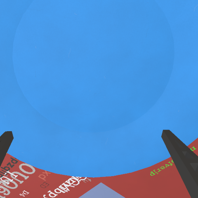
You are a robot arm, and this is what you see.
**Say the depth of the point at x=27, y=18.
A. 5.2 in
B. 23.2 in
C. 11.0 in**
A

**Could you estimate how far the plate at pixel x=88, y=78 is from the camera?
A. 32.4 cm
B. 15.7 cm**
B

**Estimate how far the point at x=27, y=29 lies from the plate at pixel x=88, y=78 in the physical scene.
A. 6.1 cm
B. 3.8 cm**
A

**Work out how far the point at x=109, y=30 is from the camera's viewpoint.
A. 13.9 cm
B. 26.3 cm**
A

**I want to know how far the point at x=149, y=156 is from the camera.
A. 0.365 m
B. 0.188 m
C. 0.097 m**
B

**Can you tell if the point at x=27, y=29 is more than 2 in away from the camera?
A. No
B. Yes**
B

